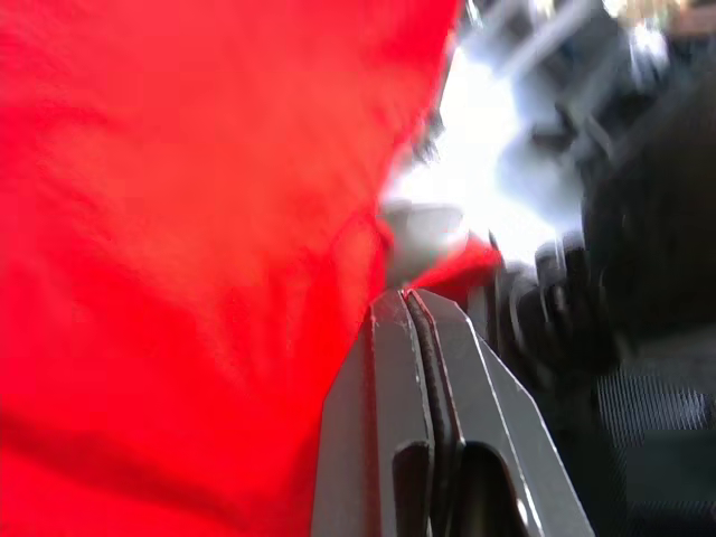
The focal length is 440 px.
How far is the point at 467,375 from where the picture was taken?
6.6 centimetres

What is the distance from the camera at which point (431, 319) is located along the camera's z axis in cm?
7.6

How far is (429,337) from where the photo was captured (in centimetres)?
7.3

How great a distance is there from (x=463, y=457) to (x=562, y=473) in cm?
1.3

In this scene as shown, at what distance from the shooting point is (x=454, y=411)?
61 millimetres

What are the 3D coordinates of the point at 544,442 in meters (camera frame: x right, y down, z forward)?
(0.026, 0.024, 0.060)

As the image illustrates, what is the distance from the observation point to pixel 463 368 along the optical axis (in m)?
0.067

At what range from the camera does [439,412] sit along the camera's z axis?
62 mm

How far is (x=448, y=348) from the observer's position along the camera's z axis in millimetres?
70

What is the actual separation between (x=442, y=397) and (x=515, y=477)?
0.014 meters

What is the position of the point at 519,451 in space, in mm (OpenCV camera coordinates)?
(21, 24, 58)

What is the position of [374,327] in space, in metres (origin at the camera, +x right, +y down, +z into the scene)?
(0.003, 0.010, 0.074)

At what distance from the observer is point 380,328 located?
0.244ft

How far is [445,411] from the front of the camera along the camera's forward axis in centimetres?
6.1
